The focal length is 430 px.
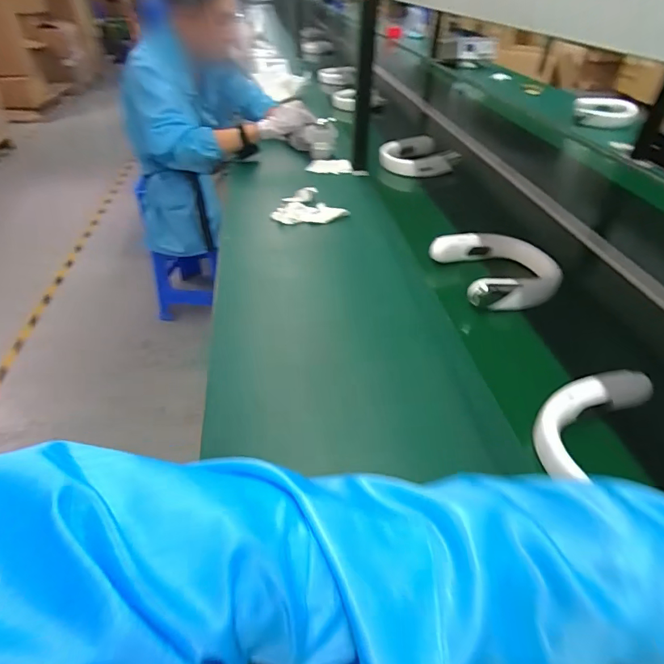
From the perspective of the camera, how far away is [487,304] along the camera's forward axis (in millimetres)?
736

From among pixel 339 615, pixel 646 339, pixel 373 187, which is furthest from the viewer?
pixel 646 339

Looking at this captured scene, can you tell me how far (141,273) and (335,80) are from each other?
1.418 meters

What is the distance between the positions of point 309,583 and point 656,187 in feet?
5.145

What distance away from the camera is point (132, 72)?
4.022ft

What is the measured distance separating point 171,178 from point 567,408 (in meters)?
1.460

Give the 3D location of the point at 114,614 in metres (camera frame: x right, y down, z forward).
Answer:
(-0.077, 0.100, 0.152)

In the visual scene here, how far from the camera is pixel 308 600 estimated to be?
205mm

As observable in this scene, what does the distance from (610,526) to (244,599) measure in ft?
0.714

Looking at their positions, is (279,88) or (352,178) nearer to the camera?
(352,178)

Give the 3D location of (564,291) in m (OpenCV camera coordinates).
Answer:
(0.741, -0.128, 1.358)

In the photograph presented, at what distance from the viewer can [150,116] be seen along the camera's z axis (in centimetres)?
121.4

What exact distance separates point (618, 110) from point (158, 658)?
2201 mm

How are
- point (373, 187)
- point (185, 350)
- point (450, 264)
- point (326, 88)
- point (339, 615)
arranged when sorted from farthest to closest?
point (326, 88) → point (185, 350) → point (373, 187) → point (450, 264) → point (339, 615)

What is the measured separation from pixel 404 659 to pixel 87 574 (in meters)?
0.143

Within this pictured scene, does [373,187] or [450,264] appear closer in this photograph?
[450,264]

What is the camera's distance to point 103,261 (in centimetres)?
226.3

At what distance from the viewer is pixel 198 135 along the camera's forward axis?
1.190 m

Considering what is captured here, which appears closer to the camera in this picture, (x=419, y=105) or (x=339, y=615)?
(x=339, y=615)

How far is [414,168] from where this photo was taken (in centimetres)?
124.3

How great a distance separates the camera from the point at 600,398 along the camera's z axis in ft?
1.761

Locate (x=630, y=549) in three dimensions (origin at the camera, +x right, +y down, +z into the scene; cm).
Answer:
(17.0, 12.4, 24.3)

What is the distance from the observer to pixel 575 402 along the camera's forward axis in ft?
1.745
